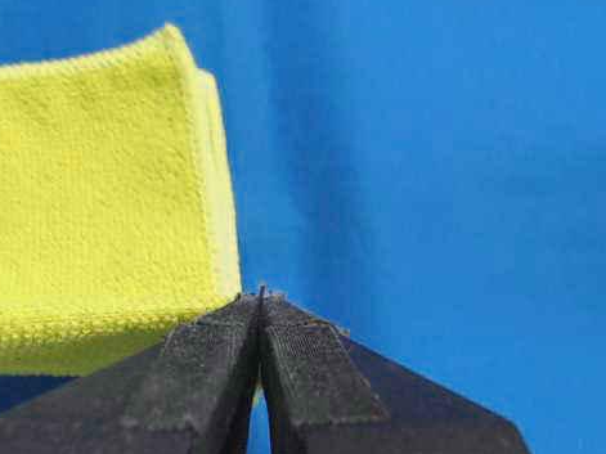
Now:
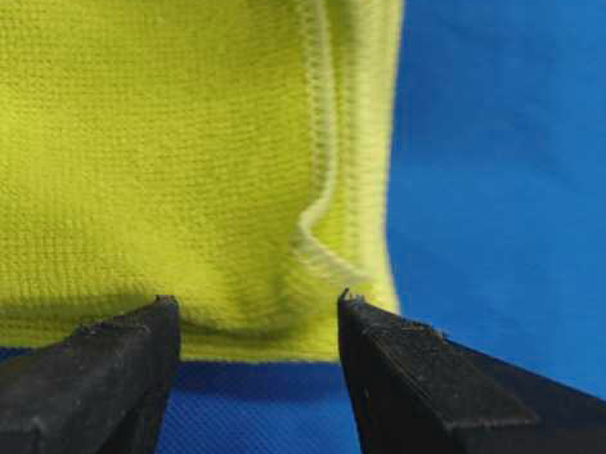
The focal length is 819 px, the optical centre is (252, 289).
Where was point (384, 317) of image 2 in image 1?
on the gripper
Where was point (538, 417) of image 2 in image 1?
on the gripper
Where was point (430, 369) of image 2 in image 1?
on the gripper
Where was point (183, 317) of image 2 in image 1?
moved
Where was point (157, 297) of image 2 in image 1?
moved
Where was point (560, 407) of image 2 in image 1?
on the gripper
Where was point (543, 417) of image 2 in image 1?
on the gripper
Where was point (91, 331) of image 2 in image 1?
on the gripper
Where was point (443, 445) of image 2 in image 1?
on the gripper
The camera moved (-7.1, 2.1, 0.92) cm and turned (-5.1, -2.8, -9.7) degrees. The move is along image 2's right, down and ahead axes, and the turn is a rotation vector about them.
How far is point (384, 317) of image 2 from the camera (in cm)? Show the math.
Same point in image 1: it moves with the camera, so can't triangulate
Estimated depth: about 14.5 cm
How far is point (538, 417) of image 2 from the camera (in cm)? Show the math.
Same point in image 1: it moves with the camera, so can't triangulate
Estimated depth: about 9.5 cm
